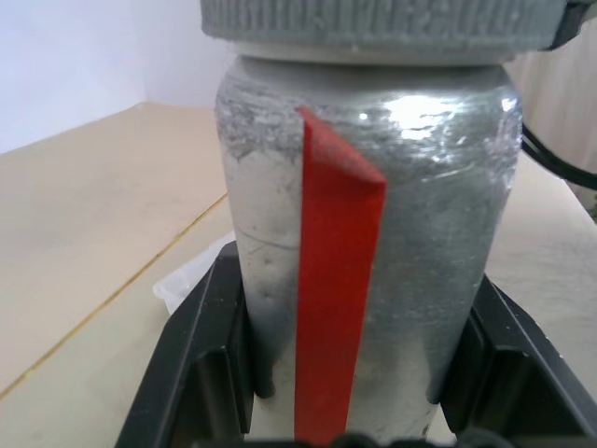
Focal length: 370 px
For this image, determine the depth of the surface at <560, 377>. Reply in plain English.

It's about 56 millimetres away.

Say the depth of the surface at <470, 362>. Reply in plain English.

Looks like 63 millimetres.

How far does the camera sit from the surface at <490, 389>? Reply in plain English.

Around 62 millimetres.

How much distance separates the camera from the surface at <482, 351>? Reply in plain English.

About 60 millimetres.

